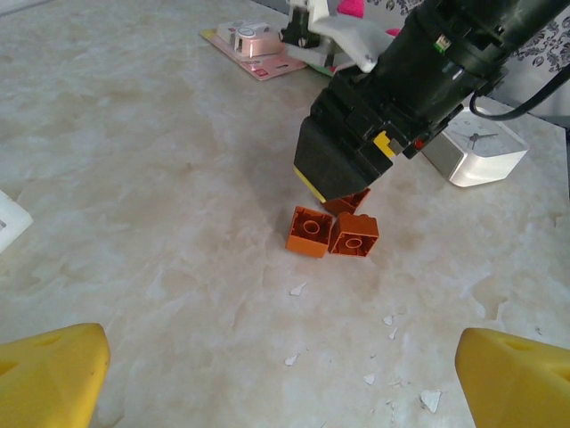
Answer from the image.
[INFO] the pink-white packet near (254, 42) left/right of gripper: left
[INFO] the white clock near (474, 147) left/right of gripper: right
[INFO] the white clock near (474, 147) depth along approach from the jaw tips: 28.8 cm
[INFO] the pink-white packet near (254, 42) axial distance ahead of gripper: 43.4 cm
[INFO] Vertical direction from the tool axis to the pink-white packet near (254, 42) in wrist view: up
